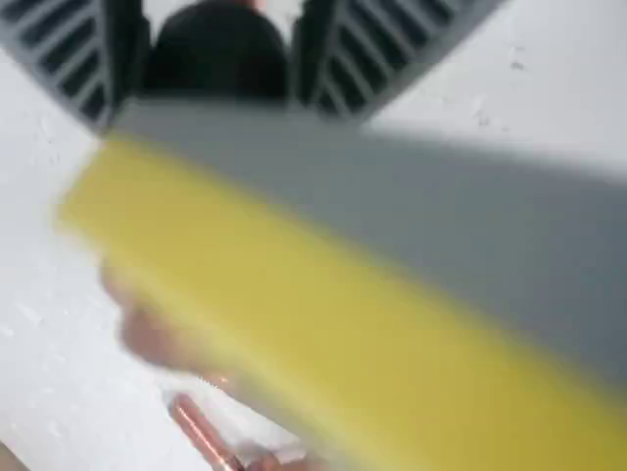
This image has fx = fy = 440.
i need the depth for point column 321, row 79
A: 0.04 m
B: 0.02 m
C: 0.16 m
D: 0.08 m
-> D
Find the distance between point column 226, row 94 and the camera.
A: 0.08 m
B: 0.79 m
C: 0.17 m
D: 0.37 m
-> A
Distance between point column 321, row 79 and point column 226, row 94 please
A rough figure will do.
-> 0.02 m.
